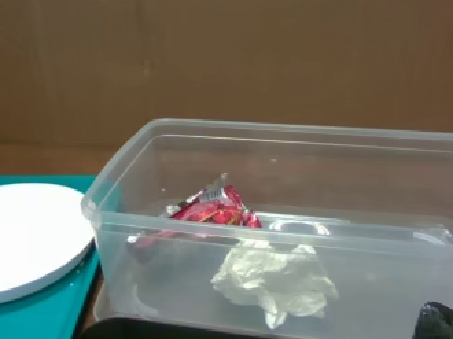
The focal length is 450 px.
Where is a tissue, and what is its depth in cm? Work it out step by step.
Position in the image: (271, 279)
Endpoints: (233, 248), (324, 310)
Size in pixels = √((324 − 233)² + (310 − 248)²) = 110 px
Actual size ≈ 7.6 cm
Distance from the camera = focal length × actual size / size in pixels = 450 × 7.6 / 110 = 31.1 cm
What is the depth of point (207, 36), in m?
0.569
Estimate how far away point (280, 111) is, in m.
0.599
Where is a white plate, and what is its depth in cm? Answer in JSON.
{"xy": [2, 239], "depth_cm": 43.4}
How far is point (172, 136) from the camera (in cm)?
44.2
